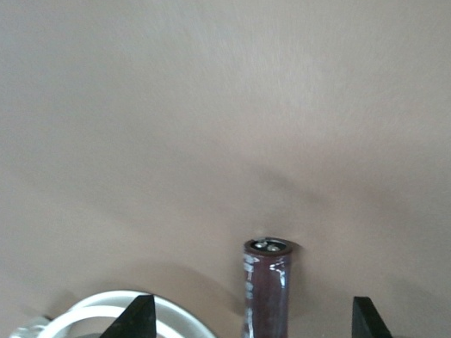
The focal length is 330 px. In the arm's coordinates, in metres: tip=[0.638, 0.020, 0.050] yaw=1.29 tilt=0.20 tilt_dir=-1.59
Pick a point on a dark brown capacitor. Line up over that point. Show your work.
Dark brown capacitor: at (269, 292)
Where the gripper would land: (265, 290)
Gap right in the picture ≈ 0.002 m
Gap up in the picture ≈ -0.002 m
Picture right, in the arm's axes = (cos(yaw), sin(yaw)) = (cos(1.29), sin(1.29)) = (0.277, 0.961)
Picture up, in the arm's axes = (-sin(yaw), cos(yaw)) = (-0.961, 0.277)
Move = gap right × picture right + gap up × picture up = 0.002 × (0.277, 0.961) + (-0.002) × (-0.961, 0.277) = (0.002, 0.001) m
Target = tip + move = (0.638, 0.020) + (0.002, 0.001) = (0.640, 0.021) m
Distance to move = √(0.002² + 0.001²) = 0.002 m
Lined up to begin with (within 0.02 m)? 0.002 < 0.02, so yes
